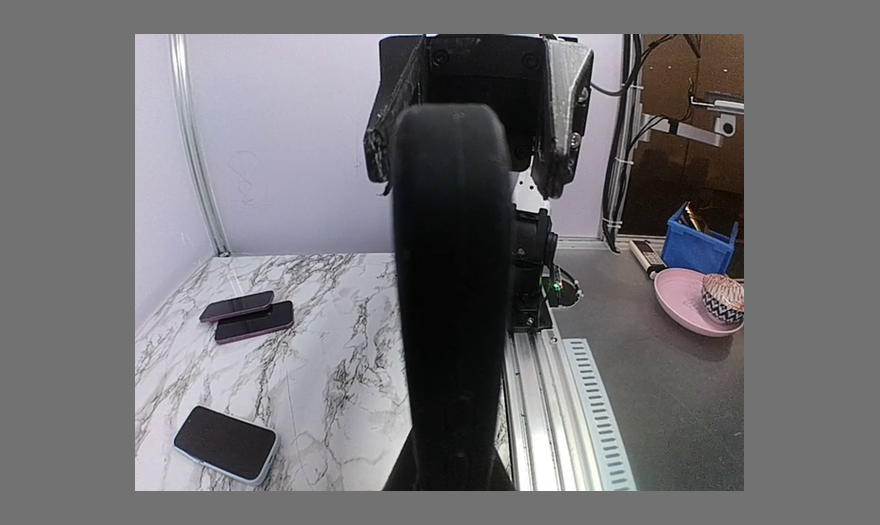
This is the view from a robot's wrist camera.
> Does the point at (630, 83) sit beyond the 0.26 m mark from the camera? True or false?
true
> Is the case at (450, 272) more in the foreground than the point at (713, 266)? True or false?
true
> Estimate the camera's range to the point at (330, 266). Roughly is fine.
around 0.63 m
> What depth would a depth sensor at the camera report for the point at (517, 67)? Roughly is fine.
around 0.12 m
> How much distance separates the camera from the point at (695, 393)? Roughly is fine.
around 0.33 m
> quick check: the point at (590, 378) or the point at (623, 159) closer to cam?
the point at (590, 378)
